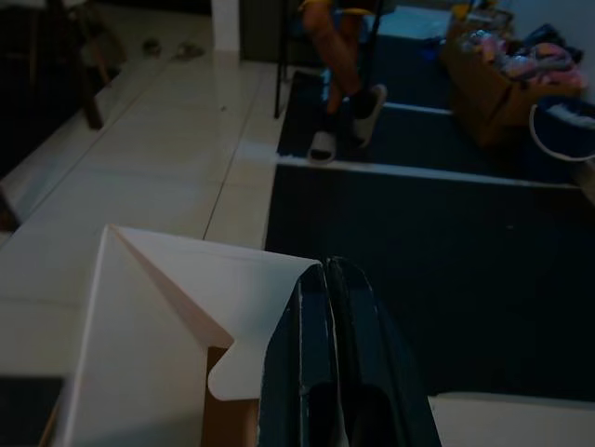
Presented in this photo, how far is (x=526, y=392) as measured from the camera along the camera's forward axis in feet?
2.956

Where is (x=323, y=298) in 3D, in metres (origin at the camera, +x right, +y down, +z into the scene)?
(0.006, 0.017, 0.082)

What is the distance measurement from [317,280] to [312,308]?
10mm

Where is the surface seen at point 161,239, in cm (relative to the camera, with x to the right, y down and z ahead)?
(-5.1, 0.8, 14.4)

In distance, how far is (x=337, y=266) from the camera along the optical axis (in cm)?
9.3

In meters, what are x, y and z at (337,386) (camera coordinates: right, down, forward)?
(0.007, 0.030, 0.069)

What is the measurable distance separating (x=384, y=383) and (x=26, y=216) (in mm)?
1347

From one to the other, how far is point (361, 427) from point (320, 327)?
0.021m

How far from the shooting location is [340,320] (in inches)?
3.08

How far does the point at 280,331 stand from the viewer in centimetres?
7.9

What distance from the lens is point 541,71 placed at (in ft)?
4.903

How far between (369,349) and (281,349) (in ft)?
0.057

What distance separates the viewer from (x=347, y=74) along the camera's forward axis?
133.4cm

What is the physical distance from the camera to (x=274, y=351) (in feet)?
0.254

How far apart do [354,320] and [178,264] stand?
8.7 centimetres

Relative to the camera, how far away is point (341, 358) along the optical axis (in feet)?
0.233

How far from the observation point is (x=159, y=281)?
0.143 m
